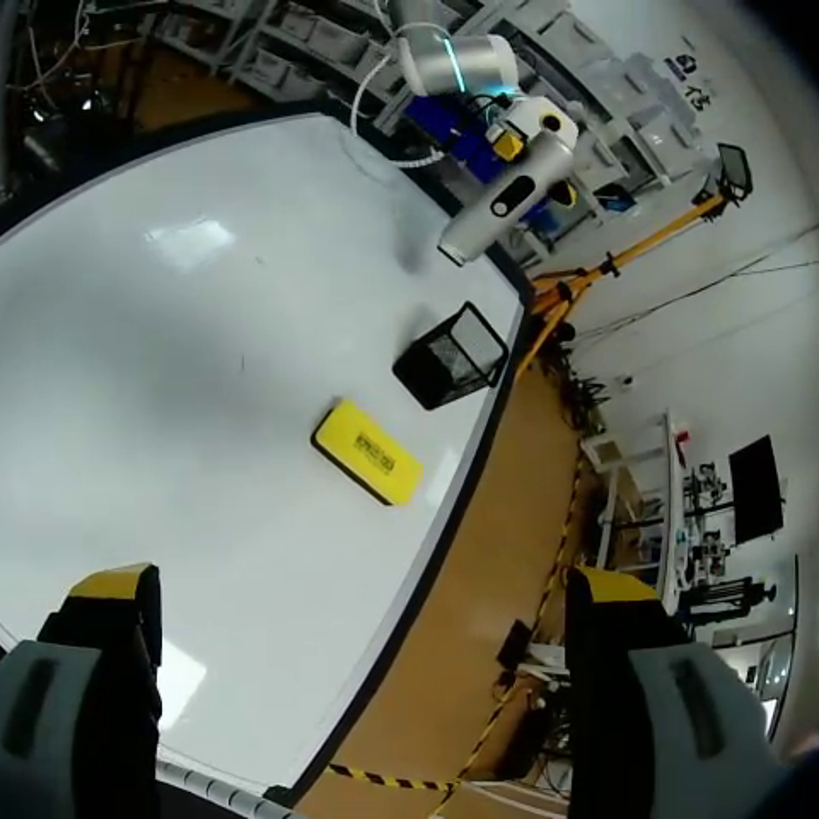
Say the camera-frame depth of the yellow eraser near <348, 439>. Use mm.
The yellow eraser near <348, 439> sits about 329mm away.
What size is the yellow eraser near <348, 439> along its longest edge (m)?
About 0.114m, I think.
